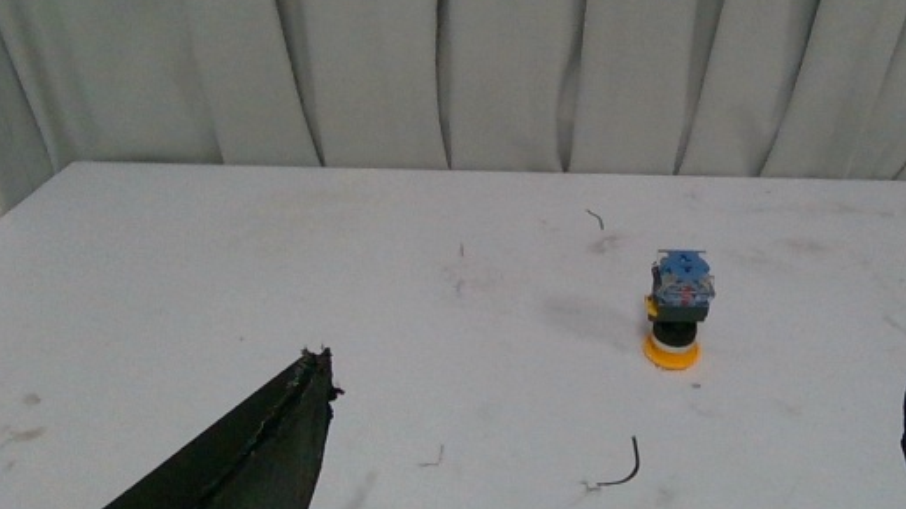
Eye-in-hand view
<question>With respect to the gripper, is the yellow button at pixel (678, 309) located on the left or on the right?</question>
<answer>right</answer>
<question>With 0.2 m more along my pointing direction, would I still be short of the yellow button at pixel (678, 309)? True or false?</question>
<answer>true</answer>
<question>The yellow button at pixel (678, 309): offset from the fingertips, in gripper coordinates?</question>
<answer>0.076 m to the right; 0.208 m down; 0.278 m forward</answer>
